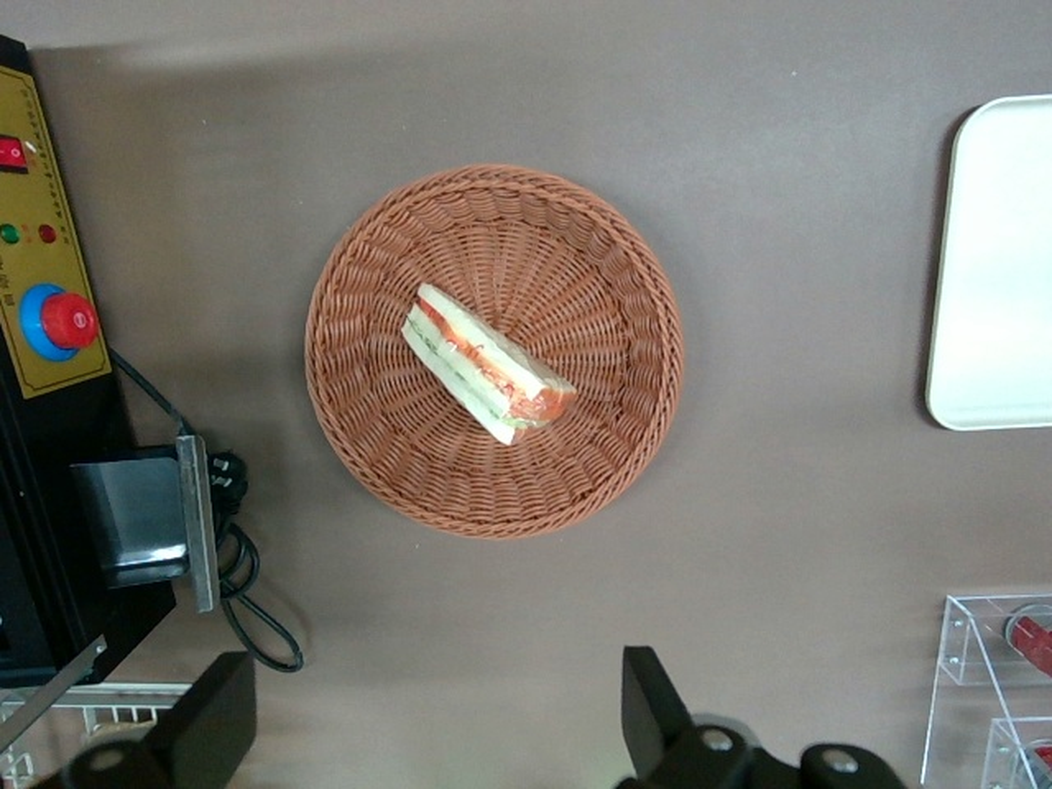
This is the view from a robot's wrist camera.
From the camera's view, would pushing the red button at (x=50, y=314) on its right side make it slide toward the sandwich?
Answer: No
If I tell you to grab whichever is farther right in the image, which do you take, the sandwich or the red button at (x=50, y=314)?
Answer: The sandwich
